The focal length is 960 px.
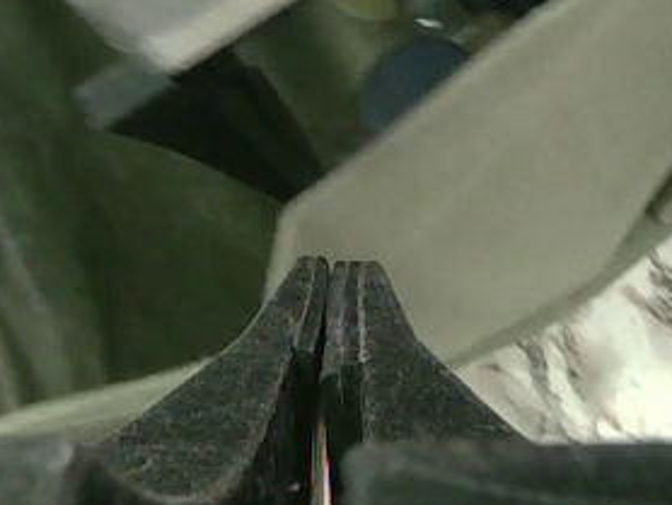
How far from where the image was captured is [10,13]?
1.107 ft

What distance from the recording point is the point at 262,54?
0.515 metres

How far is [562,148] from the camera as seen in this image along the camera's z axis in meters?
0.261

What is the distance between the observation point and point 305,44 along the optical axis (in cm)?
50.9

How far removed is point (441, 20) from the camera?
1.054 ft

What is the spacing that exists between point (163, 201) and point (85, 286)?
81 millimetres

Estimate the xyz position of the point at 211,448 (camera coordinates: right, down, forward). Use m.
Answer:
(-0.010, 0.016, 0.080)

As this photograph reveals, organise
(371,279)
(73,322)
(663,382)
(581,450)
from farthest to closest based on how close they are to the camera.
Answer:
(663,382)
(73,322)
(371,279)
(581,450)

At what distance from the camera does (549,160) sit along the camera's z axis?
264mm

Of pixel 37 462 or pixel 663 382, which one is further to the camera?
pixel 663 382

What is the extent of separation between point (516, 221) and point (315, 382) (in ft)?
0.654

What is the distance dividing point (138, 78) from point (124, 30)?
0.183 feet

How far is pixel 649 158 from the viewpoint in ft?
1.015

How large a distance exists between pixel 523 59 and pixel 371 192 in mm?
46

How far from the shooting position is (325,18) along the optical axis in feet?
1.672

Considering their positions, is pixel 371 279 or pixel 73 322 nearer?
pixel 371 279

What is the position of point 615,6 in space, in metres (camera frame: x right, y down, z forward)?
(0.062, -0.055, 0.205)

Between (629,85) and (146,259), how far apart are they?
183mm

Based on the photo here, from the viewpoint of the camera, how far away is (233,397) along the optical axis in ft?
0.304

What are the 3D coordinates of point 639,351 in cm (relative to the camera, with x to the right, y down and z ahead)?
(13.6, 4.4, 42.7)

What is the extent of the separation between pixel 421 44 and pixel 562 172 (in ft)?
0.184

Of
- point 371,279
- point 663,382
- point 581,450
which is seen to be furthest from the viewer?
point 663,382

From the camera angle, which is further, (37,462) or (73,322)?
(73,322)
